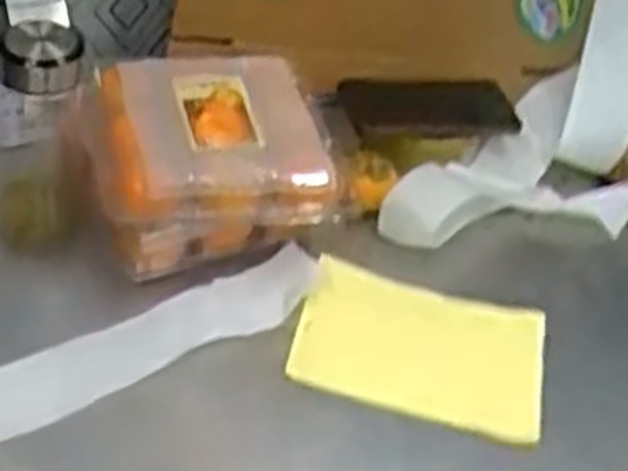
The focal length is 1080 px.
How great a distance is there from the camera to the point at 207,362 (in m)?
0.80

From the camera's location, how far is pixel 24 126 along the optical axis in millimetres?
971

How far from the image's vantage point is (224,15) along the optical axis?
3.342ft

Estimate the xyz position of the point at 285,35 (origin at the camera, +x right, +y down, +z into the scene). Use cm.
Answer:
(-2.9, -19.3, 104.8)

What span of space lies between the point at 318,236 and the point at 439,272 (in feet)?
0.38

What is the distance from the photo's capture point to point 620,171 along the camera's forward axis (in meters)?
1.05

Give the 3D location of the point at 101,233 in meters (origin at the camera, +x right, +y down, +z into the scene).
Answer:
(-0.169, -0.002, 0.848)

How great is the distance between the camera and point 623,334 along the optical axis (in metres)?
0.93

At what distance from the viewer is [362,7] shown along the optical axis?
3.465ft

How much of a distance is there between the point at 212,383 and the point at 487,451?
20.3 centimetres

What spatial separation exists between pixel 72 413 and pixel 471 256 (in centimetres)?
41.0

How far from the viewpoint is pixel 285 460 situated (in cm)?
75.7

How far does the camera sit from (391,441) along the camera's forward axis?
2.610 ft

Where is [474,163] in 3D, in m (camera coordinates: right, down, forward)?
(0.144, -0.066, 1.016)

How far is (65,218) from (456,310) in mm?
324

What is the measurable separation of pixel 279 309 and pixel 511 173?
11.67 inches

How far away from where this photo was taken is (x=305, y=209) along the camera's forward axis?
0.85m
